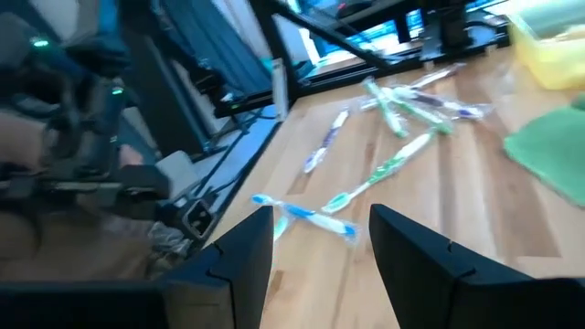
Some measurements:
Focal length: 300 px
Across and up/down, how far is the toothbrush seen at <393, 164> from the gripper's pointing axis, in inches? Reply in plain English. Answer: You'd move 4.6 inches right and 3.4 inches down.
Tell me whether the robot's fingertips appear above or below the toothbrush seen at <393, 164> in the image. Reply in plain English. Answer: In the image, the robot's fingertips are below the toothbrush seen at <393, 164>.
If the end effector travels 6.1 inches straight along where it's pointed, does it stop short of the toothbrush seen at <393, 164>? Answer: Yes
